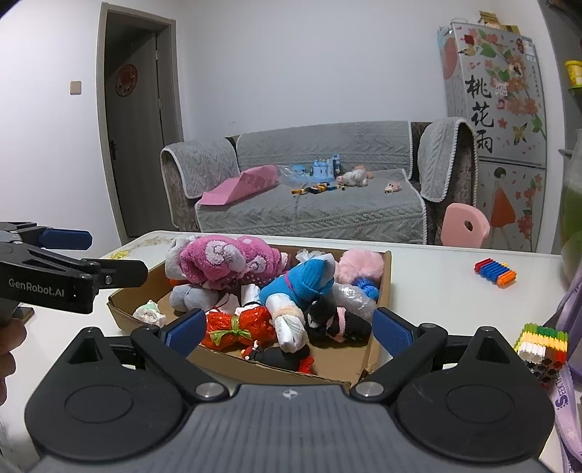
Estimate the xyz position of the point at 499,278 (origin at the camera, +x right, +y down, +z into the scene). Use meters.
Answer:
(0.306, 0.043, 0.307)

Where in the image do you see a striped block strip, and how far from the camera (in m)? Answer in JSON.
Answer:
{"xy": [495, 271], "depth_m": 0.324}

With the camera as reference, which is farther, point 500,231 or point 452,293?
point 500,231

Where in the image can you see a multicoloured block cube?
(542, 346)

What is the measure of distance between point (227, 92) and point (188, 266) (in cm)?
188.0

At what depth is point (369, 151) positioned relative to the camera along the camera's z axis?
146.9 centimetres

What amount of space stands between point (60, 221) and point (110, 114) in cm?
147.7

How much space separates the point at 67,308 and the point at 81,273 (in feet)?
0.06

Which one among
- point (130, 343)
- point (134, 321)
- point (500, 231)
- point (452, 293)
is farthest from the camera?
point (500, 231)

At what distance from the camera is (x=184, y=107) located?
188.7 cm

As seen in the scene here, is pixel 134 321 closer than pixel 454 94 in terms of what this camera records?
Yes

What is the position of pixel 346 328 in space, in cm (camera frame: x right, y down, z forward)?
(5.5, 7.7, 25.3)

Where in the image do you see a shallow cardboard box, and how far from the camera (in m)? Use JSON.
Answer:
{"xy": [386, 287], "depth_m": 0.270}

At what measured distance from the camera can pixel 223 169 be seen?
162.1 cm

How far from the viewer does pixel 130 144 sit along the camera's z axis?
6.569 ft

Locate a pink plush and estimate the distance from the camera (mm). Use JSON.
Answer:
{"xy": [226, 258], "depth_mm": 289}

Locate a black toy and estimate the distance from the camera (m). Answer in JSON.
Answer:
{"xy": [335, 320], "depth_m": 0.253}

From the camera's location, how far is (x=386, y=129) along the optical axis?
141.0 centimetres

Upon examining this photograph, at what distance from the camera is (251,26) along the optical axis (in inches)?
57.87

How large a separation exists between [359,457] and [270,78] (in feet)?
6.54

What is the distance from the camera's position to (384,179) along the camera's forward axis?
1321 mm

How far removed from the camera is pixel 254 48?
5.072ft
